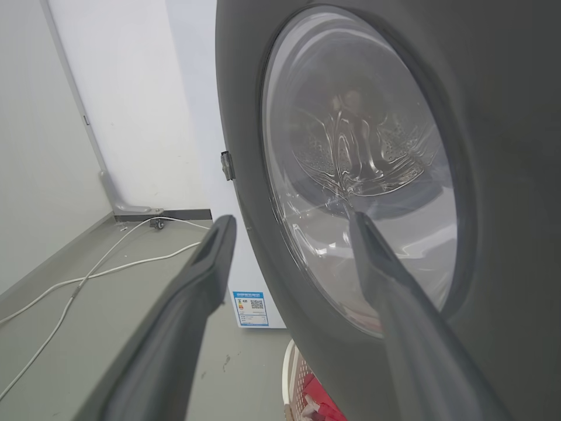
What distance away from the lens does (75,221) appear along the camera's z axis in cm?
109.3

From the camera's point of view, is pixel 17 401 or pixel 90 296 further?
pixel 90 296

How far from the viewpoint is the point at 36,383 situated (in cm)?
67.8

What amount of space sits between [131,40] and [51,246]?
743 mm

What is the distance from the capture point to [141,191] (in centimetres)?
125.9

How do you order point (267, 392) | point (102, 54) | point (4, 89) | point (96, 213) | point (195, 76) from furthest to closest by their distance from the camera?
point (96, 213)
point (102, 54)
point (4, 89)
point (267, 392)
point (195, 76)

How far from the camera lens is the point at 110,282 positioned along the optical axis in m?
0.980

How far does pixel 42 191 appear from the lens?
0.970 meters

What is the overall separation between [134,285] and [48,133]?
0.589 m

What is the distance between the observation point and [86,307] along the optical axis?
2.909 feet

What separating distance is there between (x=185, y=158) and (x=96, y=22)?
528 mm

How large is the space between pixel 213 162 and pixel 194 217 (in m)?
0.841

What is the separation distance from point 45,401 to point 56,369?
81 millimetres

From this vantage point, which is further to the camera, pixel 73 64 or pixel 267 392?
pixel 73 64

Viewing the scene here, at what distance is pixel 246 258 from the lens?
59.3 cm

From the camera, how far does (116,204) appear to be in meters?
1.268

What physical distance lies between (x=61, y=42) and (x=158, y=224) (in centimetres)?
73.9

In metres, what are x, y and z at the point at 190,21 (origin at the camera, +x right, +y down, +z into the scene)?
(-0.127, -0.267, 0.401)

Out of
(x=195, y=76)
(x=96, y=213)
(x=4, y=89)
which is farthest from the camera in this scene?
(x=96, y=213)

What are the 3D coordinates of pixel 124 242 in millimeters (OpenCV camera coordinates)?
(-625, 127, 1198)

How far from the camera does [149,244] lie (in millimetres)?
1158

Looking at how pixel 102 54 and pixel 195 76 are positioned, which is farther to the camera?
pixel 102 54

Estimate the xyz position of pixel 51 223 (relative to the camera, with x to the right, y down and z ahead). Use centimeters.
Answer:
(-76.6, 4.4, 100.4)
